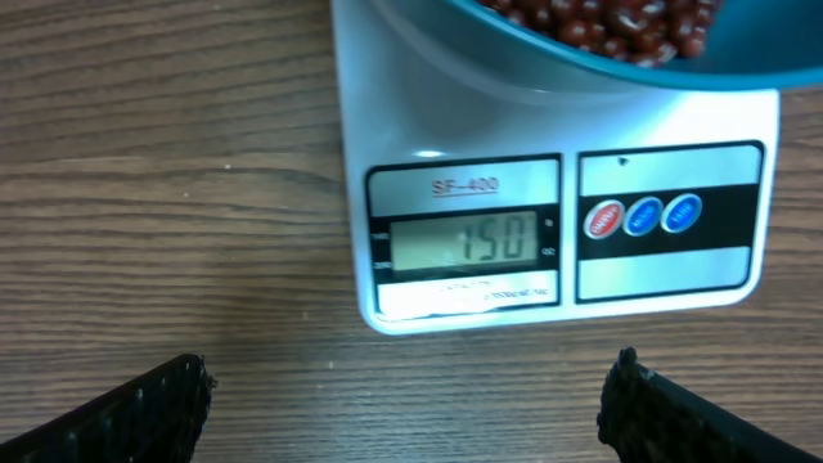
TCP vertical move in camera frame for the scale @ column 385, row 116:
up
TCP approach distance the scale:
73 millimeters
